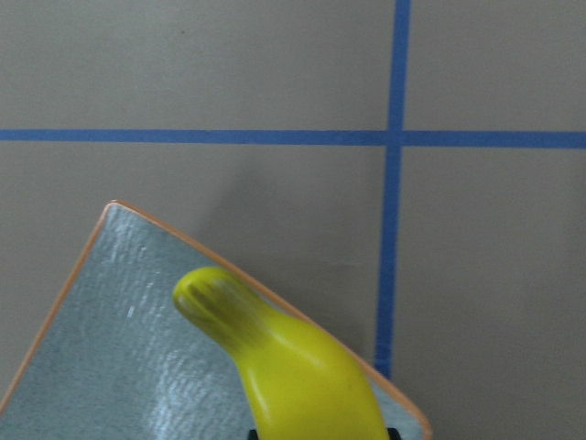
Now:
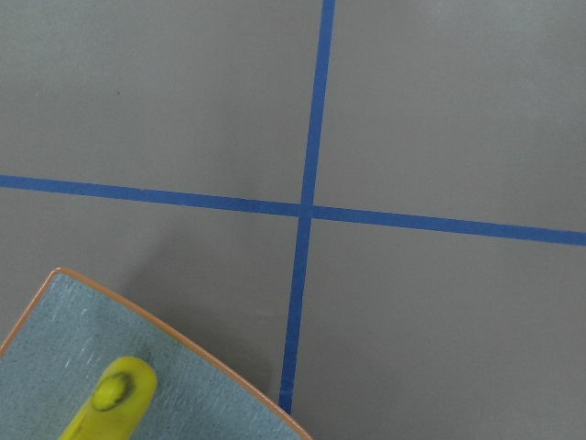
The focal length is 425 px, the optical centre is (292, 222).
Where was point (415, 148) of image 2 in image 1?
out of view
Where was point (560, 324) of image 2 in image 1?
out of view
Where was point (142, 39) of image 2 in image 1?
out of view
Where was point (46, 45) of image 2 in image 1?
out of view
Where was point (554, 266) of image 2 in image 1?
out of view
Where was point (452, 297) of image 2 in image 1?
out of view
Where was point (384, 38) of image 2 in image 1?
out of view
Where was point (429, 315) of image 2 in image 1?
out of view
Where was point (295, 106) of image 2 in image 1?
out of view
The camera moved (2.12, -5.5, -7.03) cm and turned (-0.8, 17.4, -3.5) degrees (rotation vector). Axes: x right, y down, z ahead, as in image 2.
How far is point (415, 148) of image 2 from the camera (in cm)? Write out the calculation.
In image 1: out of view, so can't triangulate
Depth by eye ≈ 33.2 cm
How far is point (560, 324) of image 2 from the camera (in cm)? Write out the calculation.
In image 1: out of view, so can't triangulate
Depth by eye ≈ 31.3 cm
